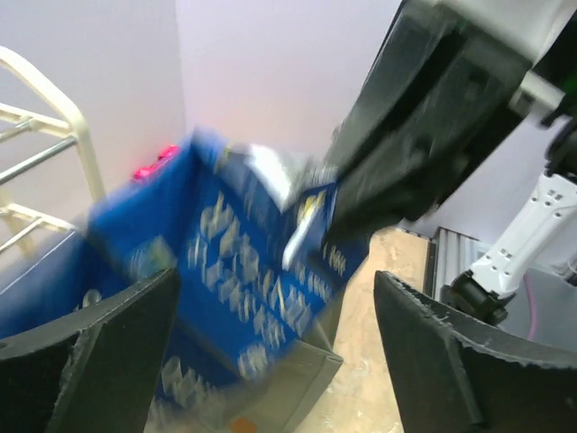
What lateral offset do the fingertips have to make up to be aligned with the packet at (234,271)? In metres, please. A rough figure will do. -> 0.02m left
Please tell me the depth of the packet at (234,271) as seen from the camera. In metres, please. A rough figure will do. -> 0.15m
